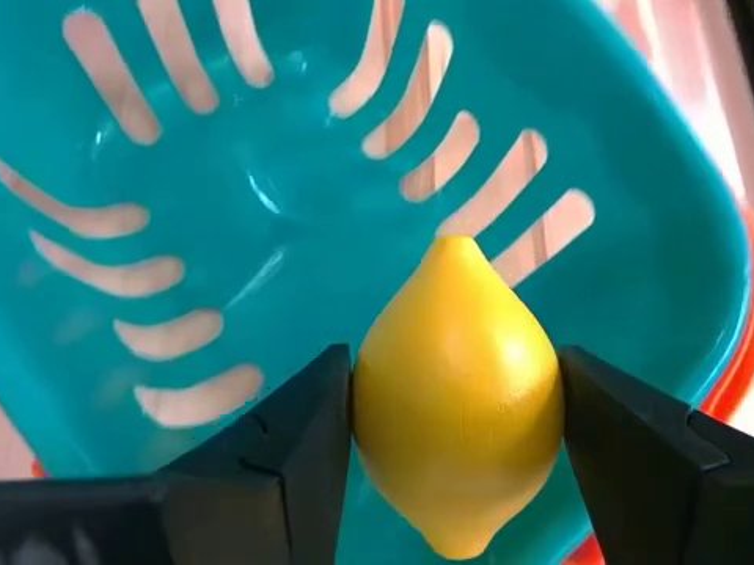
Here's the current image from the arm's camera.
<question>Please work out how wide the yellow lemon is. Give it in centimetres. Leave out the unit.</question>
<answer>4</answer>
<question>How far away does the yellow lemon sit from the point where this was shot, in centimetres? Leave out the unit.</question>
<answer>9</answer>
